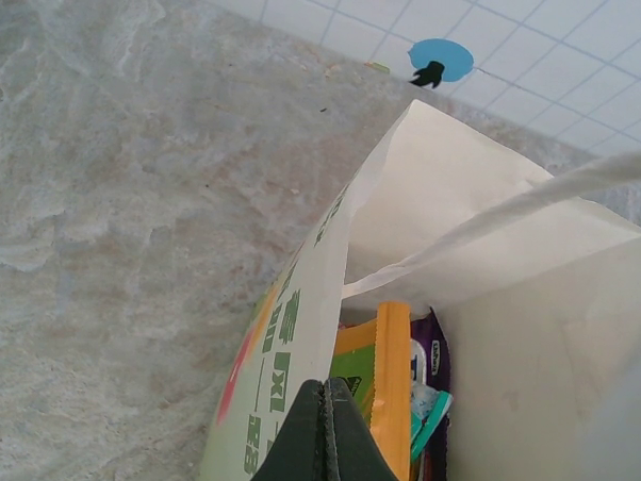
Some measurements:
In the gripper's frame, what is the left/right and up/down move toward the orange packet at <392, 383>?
1.1 in right, 2.0 in down
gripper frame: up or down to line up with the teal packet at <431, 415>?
down
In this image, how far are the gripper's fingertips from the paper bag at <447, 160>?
approximately 4.2 in
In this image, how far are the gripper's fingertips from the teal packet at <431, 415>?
approximately 6.1 in
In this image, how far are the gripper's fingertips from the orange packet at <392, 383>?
approximately 3.3 in
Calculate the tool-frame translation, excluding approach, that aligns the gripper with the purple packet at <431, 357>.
2.6 in right, 3.6 in down
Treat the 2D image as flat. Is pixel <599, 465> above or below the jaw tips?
below
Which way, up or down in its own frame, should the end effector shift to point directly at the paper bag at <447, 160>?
up
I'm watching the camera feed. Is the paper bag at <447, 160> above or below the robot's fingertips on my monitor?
above
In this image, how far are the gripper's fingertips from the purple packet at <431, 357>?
approximately 6.5 in
